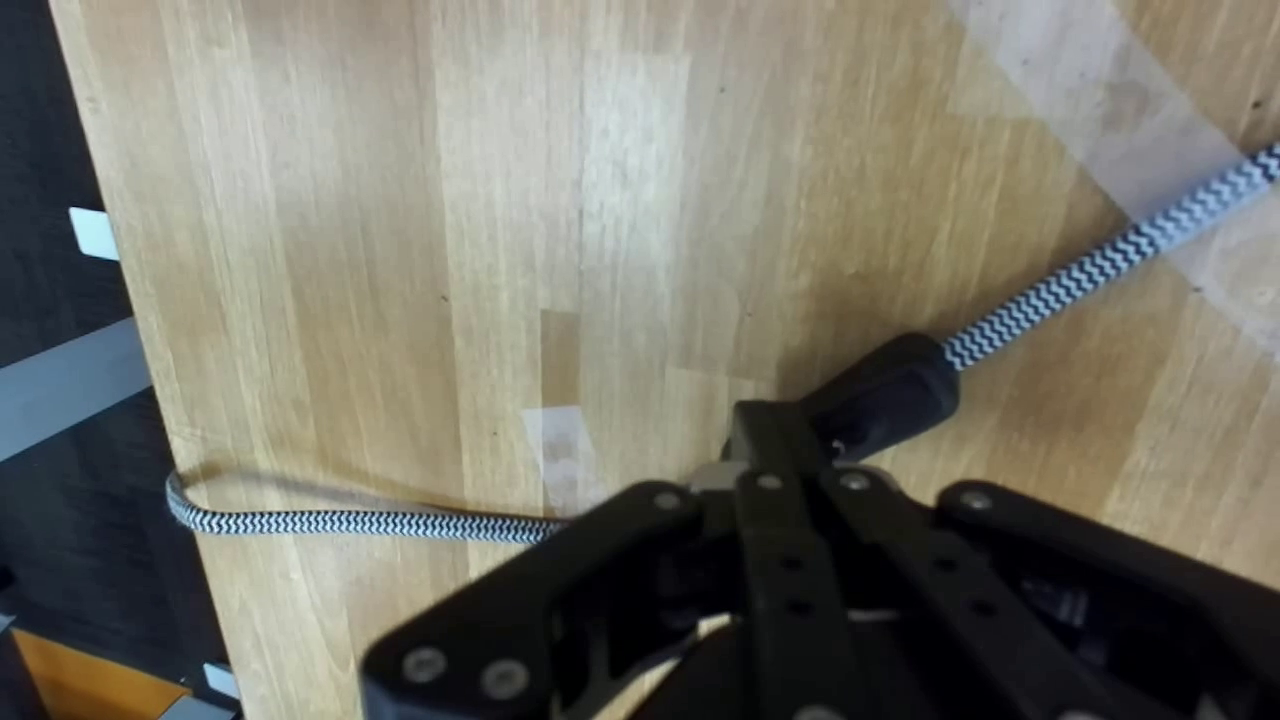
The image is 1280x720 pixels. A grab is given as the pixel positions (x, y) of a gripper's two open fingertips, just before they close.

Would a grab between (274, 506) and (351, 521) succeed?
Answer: No

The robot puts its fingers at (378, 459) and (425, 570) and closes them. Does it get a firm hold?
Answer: Yes

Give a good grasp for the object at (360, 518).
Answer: [[300, 475], [323, 550]]

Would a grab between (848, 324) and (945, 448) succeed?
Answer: Yes

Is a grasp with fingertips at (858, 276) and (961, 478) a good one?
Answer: Yes

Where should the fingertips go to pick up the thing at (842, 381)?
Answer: [[888, 319], [953, 432]]

